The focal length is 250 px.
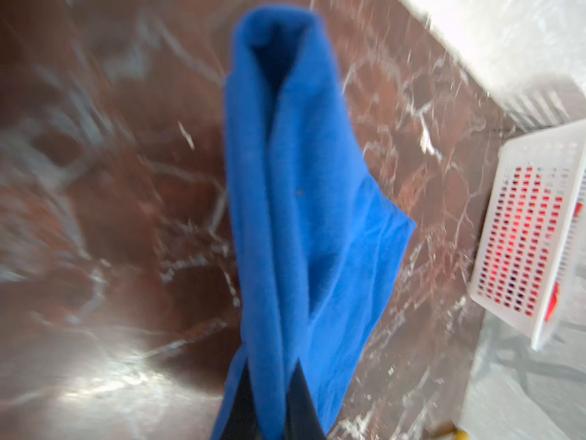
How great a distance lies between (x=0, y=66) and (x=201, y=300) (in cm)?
14.3

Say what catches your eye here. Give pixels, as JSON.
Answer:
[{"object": "blue cloth", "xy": [297, 213]}]

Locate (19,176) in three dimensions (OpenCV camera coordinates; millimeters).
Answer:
(-122, -18, 100)

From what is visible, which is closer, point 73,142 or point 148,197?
point 73,142

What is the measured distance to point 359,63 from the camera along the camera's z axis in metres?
0.22

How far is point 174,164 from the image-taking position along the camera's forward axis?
13.9cm

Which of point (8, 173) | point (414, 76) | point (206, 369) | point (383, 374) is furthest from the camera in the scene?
point (383, 374)

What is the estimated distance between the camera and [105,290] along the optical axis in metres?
0.13

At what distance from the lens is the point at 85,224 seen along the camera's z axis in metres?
0.12

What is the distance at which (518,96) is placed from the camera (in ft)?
1.47

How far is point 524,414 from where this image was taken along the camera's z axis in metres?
0.60

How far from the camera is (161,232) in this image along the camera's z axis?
0.14 meters

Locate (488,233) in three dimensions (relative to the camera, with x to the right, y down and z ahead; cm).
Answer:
(34.7, 2.2, 47.0)

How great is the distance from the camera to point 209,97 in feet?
0.47

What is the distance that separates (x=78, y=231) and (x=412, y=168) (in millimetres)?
317

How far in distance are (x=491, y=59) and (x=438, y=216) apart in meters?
0.22

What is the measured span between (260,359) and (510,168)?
1.793 feet

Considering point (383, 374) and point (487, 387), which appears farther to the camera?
point (487, 387)
